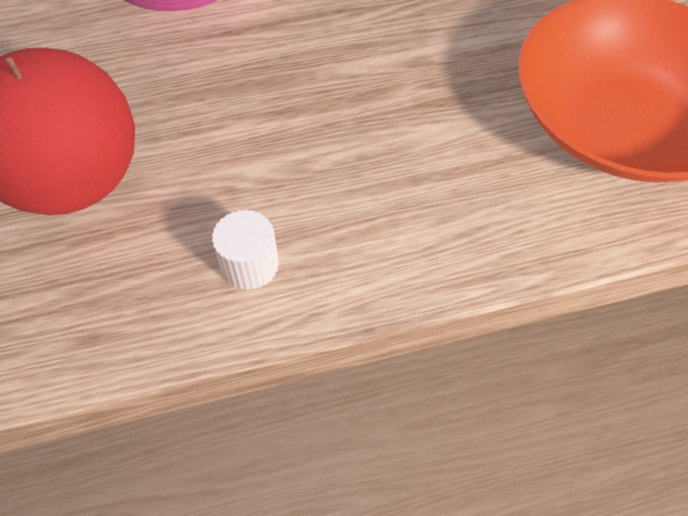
Prompt: hey which is further back, the bowl at pixel (x=613, y=85) or the cap at pixel (x=246, y=248)
Response: The bowl.

Prompt: Can the hand, opened 0.01 metres, get around the cap at pixel (x=246, y=248)? Yes or no?
Response: No.

